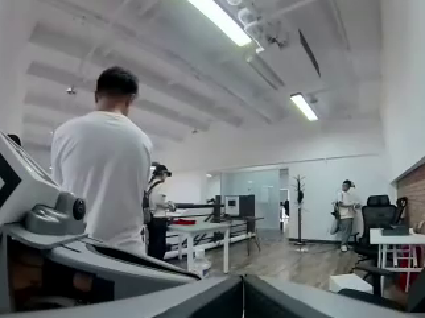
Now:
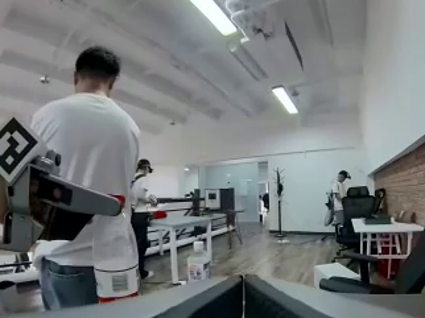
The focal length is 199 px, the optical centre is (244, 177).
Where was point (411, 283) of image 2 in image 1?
[419, 299]
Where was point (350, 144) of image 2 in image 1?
[372, 151]
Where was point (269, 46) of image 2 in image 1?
[285, 55]
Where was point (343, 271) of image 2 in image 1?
[358, 283]
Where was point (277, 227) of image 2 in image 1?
[297, 235]
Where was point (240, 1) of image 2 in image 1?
[252, 13]
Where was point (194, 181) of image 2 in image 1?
[217, 187]
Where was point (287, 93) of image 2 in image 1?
[305, 100]
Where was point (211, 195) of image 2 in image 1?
[231, 202]
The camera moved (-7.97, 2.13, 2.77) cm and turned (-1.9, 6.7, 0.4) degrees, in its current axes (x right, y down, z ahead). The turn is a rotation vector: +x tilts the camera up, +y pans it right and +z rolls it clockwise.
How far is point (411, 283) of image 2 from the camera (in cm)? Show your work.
In image 1: (419, 299)
Lens distortion: too large to triangulate
Estimated depth ≈ 69.8 cm
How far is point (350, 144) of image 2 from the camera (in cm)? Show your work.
In image 1: (372, 151)
Lens distortion: too large to triangulate
Estimated depth ≈ 442.8 cm
